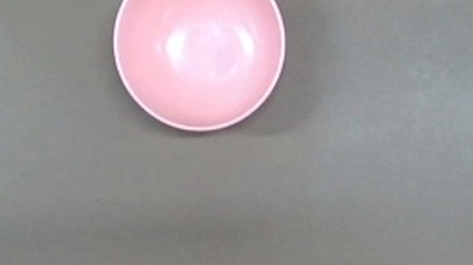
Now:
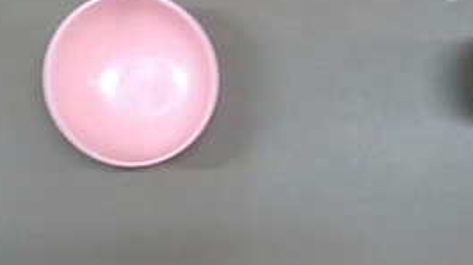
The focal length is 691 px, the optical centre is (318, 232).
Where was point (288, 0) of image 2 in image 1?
out of view
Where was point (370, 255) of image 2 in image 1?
[435, 223]
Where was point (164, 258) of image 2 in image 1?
[228, 224]
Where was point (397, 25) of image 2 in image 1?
out of view
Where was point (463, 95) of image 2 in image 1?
out of view
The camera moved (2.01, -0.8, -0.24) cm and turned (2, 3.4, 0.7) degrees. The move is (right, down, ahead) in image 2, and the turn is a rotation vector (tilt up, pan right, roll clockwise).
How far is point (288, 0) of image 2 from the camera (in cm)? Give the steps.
Same point in image 1: out of view, so can't triangulate
Depth ≈ 58.5 cm
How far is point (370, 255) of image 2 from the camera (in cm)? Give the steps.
Same point in image 1: (435, 223)
Lens distortion: small
Corrected for the turn = (435, 223) rotated by (-2, -3.4, -0.7) degrees = (393, 246)
Disparity in x = 393 − 370 = 23 px
Pixels from centre = 393 − 318 = 75 px
Depth = (focal length × move right − pixels from centre × move ahead) ÷ disparity = (691 × 2.01 − 75 × (-0.24)) ÷ 23 = (1388.91 − (-18)) ÷ 23 = 1406.91 ÷ 23 = 61.2 cm
